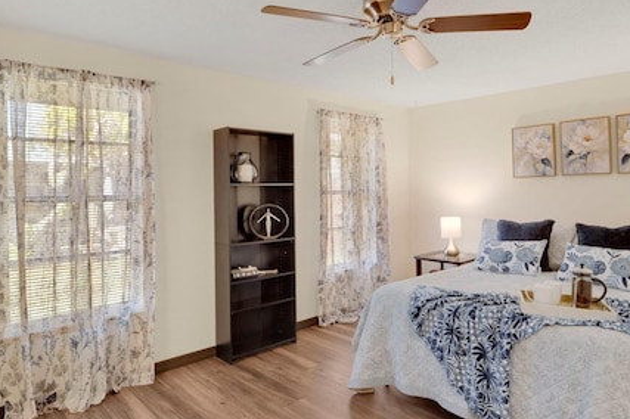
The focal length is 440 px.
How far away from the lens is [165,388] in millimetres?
3349

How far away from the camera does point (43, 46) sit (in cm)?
301

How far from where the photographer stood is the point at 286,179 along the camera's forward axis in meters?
4.25

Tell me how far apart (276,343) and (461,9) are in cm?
311

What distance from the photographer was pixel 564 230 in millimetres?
3797

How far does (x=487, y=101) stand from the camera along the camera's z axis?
4717 mm

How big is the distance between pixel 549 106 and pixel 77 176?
421cm

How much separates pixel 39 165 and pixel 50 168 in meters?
0.07

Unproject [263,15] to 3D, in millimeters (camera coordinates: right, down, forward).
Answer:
(-298, -1149, 2557)

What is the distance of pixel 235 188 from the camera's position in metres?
4.01

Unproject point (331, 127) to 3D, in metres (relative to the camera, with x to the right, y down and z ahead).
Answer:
(0.19, -0.88, 4.64)

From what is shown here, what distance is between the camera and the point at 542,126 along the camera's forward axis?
4266mm

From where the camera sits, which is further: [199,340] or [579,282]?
[199,340]

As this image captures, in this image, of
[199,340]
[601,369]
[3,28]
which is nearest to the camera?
[601,369]

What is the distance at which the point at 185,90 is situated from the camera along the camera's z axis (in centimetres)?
366

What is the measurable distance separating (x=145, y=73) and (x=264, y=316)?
2370 mm

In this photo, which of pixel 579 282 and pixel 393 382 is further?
pixel 393 382

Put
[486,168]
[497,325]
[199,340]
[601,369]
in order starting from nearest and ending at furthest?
[601,369] → [497,325] → [199,340] → [486,168]

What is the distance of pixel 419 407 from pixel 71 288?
243cm

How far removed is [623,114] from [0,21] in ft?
15.8

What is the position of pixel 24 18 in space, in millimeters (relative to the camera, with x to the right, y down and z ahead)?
(-1715, -1143, 2687)

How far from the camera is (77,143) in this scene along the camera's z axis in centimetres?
309
